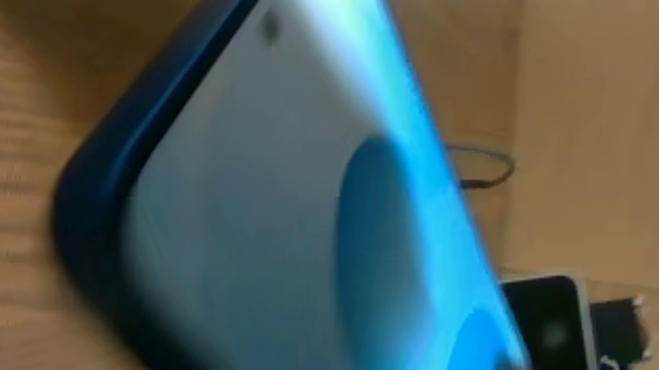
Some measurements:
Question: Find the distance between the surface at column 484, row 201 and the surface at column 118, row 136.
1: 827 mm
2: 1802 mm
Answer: 1

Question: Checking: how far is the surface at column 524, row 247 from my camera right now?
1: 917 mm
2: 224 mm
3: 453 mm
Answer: 1

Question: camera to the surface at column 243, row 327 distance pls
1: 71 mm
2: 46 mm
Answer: 1

